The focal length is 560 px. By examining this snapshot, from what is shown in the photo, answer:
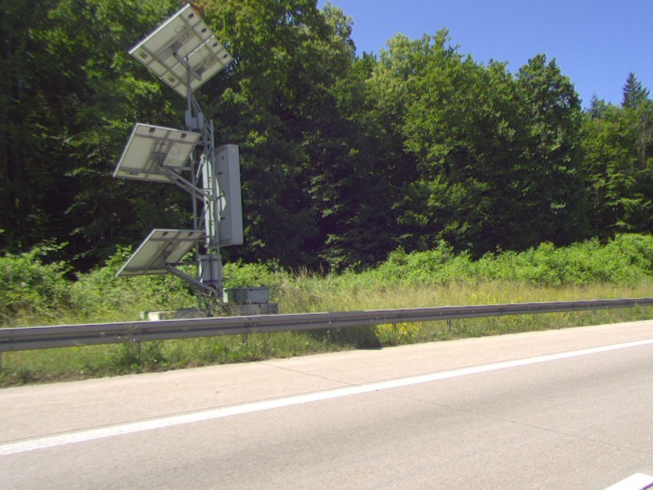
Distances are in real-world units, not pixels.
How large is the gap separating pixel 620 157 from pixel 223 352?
216 ft

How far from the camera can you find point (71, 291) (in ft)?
48.2

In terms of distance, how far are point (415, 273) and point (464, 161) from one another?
29760 millimetres

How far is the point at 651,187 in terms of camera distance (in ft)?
212

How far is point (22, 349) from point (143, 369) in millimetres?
1673

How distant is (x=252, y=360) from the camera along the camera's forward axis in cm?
986

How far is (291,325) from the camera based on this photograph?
426 inches

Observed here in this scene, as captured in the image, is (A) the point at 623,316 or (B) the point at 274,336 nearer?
(B) the point at 274,336

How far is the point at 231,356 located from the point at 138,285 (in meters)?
5.94

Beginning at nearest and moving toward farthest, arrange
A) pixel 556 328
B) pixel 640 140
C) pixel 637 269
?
pixel 556 328 → pixel 637 269 → pixel 640 140

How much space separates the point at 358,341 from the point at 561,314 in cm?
867

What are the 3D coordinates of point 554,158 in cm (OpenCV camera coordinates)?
(1967, -714, 4817)

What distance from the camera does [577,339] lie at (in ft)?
42.3

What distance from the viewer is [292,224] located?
3226cm

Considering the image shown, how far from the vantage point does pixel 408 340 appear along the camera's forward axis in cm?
1237

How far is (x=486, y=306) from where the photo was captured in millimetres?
14697

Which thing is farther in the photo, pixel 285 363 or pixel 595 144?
pixel 595 144

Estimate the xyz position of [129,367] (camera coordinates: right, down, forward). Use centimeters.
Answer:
(-302, 181, 869)

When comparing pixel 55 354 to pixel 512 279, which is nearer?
pixel 55 354

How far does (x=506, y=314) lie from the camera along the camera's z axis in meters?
16.2

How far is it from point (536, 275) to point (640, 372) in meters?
16.2

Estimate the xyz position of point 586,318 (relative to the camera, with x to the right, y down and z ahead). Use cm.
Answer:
(831, 226, 1756)

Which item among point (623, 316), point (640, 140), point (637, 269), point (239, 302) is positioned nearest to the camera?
point (239, 302)
